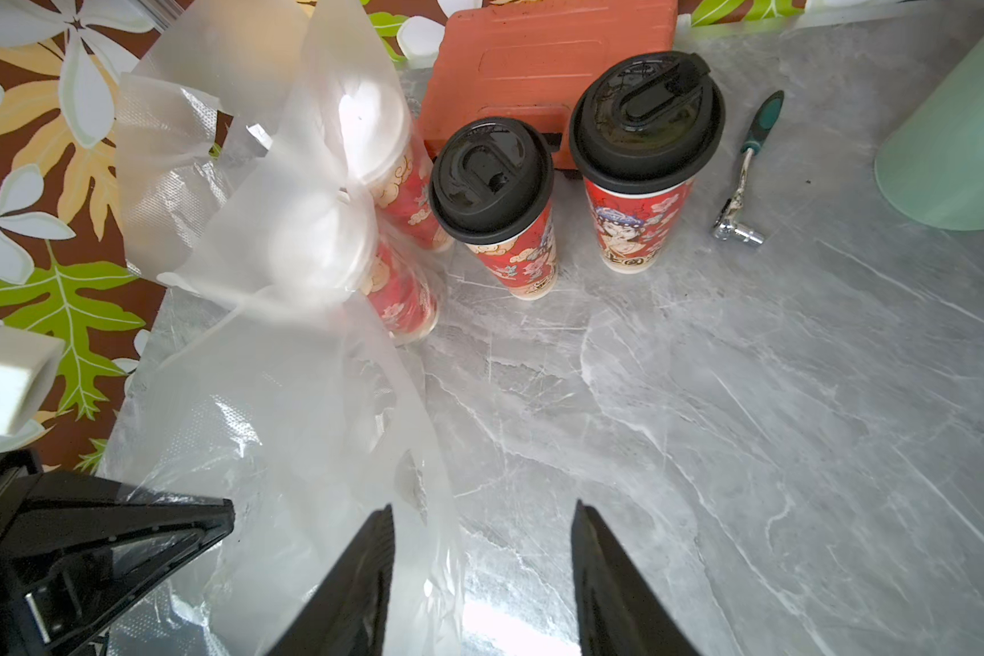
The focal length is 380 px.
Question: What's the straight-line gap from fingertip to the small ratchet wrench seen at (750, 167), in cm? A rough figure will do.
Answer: The fingertips are 43 cm from the small ratchet wrench seen at (750, 167).

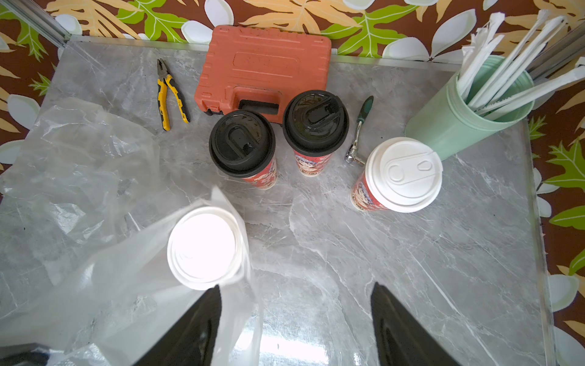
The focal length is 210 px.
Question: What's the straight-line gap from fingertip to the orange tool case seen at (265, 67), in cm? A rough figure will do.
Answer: The fingertips are 44 cm from the orange tool case seen at (265, 67).

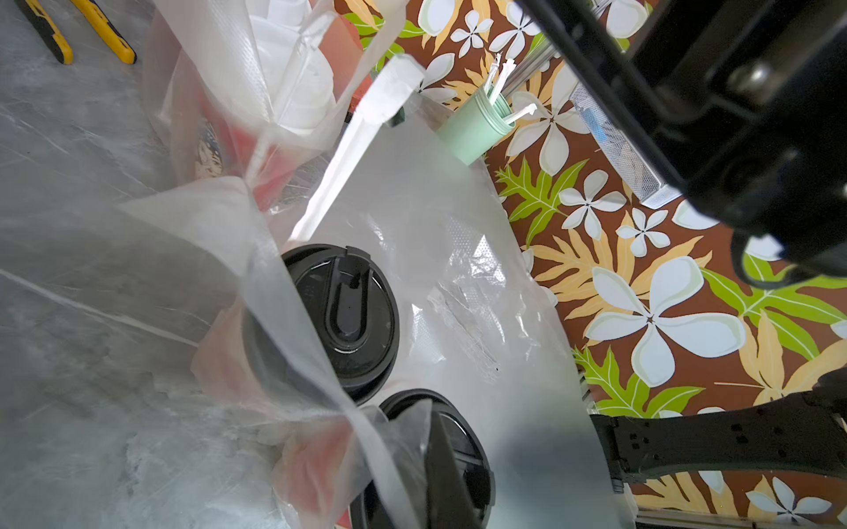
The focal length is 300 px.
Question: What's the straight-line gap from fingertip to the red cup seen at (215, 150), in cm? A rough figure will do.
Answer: The fingertips are 23 cm from the red cup seen at (215, 150).

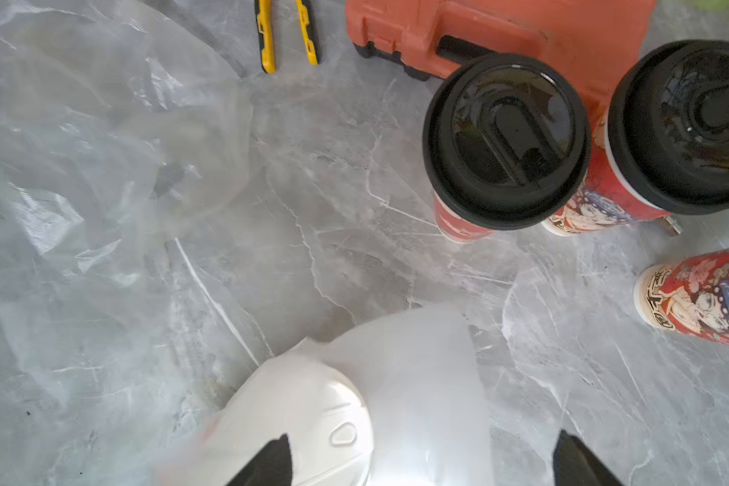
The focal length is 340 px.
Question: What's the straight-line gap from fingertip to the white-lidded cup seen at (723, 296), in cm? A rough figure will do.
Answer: The fingertips are 25 cm from the white-lidded cup seen at (723, 296).

